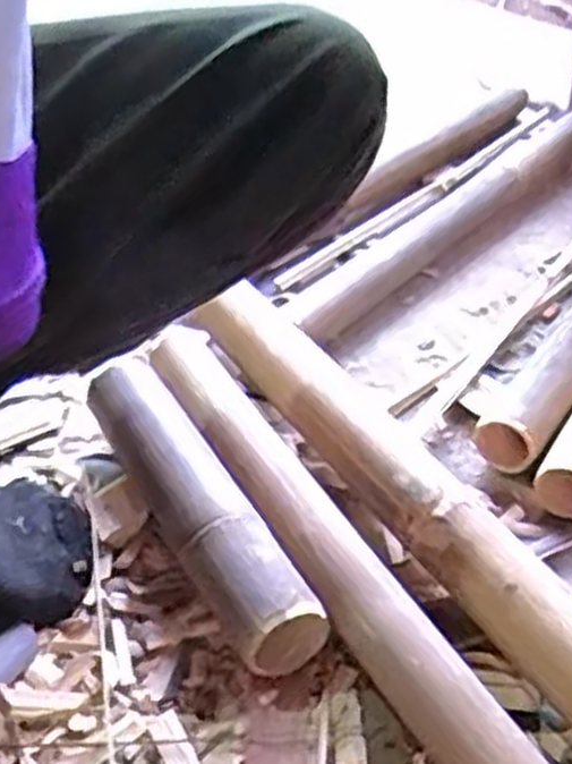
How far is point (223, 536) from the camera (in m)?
0.574
